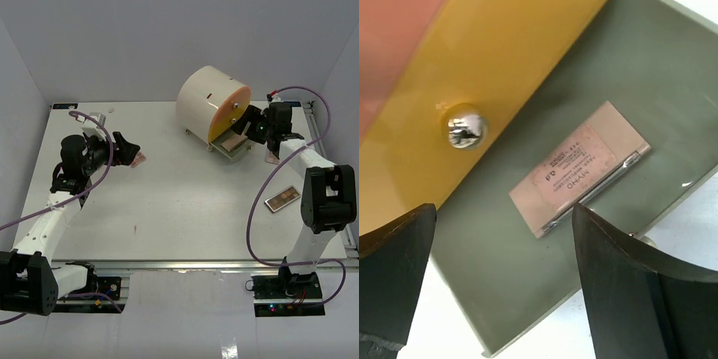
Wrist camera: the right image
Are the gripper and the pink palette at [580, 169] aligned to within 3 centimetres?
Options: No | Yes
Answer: No
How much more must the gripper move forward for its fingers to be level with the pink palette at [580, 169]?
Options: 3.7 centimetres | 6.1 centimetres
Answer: 6.1 centimetres
